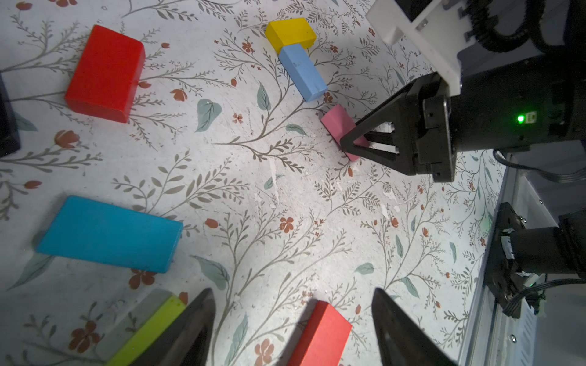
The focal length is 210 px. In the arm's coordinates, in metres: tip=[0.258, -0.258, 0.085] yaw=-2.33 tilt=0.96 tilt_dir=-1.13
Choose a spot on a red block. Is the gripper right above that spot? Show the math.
Red block: pixel (319, 333)
Where the gripper would land: (250, 290)
Offset right in the picture: about 0.051 m
Offset up in the picture: about -0.028 m
Picture right, in the arm's axes = (cos(yaw), sin(yaw)) = (cos(-2.33), sin(-2.33)) = (-0.688, -0.725)
Picture up, in the arm's axes = (-sin(yaw), cos(yaw)) = (0.725, -0.688)
Move = offset right * picture right + offset up * picture up = 0.051 * (-0.688, -0.725) + (-0.028) * (0.725, -0.688) = (-0.055, -0.018) m
Target = tip + move = (0.258, -0.258) + (-0.055, -0.018) = (0.203, -0.276) m
Distance to move = sqrt((-0.055)^2 + (-0.018)^2) = 0.058 m
Lined up (within 0.02 m)? 0.058 >= 0.02, so no
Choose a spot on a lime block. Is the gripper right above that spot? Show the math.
Lime block: pixel (148, 330)
Where the gripper would land: (250, 290)
Offset right in the picture: about -0.060 m
Offset up in the picture: about -0.015 m
Picture right, in the arm's axes = (cos(yaw), sin(yaw)) = (cos(-2.33), sin(-2.33)) = (-0.688, -0.725)
Picture up, in the arm's axes = (-sin(yaw), cos(yaw)) = (0.725, -0.688)
Move = offset right * picture right + offset up * picture up = -0.060 * (-0.688, -0.725) + (-0.015) * (0.725, -0.688) = (0.030, 0.054) m
Target = tip + move = (0.258, -0.258) + (0.030, 0.054) = (0.288, -0.204) m
Distance to move = sqrt(0.030^2 + 0.054^2) = 0.062 m
Lined up (within 0.02 m)? 0.062 >= 0.02, so no
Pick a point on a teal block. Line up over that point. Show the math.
Teal block: pixel (110, 234)
Where the gripper would land: (250, 290)
Offset right in the picture: about -0.088 m
Offset up in the picture: about 0.030 m
Picture right, in the arm's axes = (cos(yaw), sin(yaw)) = (cos(-2.33), sin(-2.33)) = (-0.688, -0.725)
Picture up, in the arm's axes = (-sin(yaw), cos(yaw)) = (0.725, -0.688)
Move = offset right * picture right + offset up * picture up = -0.088 * (-0.688, -0.725) + 0.030 * (0.725, -0.688) = (0.082, 0.043) m
Target = tip + move = (0.258, -0.258) + (0.082, 0.043) = (0.340, -0.215) m
Distance to move = sqrt(0.082^2 + 0.043^2) = 0.093 m
Already lined up (within 0.02 m)? 0.093 >= 0.02, so no
